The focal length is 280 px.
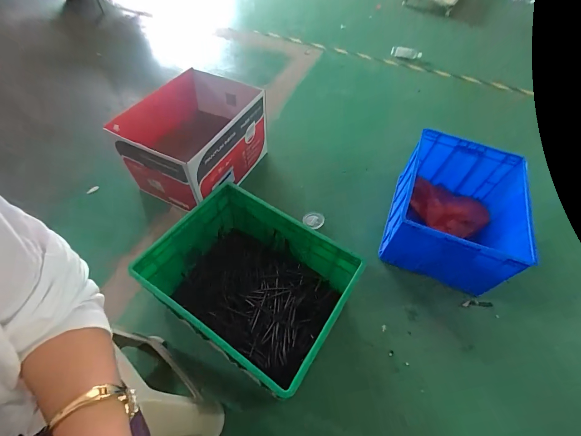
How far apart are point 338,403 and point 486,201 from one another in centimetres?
105.9

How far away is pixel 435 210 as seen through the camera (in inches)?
45.57

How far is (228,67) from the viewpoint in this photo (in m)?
1.78

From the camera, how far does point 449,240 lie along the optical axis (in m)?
0.90

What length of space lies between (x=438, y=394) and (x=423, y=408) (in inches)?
2.68

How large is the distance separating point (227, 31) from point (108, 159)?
1.00m

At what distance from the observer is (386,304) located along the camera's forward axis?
100.5 centimetres

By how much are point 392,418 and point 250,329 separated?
50.3 cm

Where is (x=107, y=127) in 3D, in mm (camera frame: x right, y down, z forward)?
(-697, -343, 1077)

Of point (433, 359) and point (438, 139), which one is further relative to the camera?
point (438, 139)

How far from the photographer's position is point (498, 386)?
2.850 feet

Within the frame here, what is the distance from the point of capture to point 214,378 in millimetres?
876

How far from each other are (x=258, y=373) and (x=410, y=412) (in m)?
0.53

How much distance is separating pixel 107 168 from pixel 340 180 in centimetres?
106.8

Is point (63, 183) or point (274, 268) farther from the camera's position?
point (63, 183)

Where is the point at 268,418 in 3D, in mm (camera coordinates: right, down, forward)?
(-71, 641, 908)

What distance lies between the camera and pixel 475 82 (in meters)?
1.74

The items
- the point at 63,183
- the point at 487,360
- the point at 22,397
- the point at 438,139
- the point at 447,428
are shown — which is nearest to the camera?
the point at 22,397

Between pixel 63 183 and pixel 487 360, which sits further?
pixel 63 183

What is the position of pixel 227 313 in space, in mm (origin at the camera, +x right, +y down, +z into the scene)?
(-199, 300, 889)

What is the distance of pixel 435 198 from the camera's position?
116.1cm

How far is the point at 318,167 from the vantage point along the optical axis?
4.713ft

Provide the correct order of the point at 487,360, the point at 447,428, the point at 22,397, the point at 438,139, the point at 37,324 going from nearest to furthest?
the point at 37,324, the point at 22,397, the point at 447,428, the point at 487,360, the point at 438,139
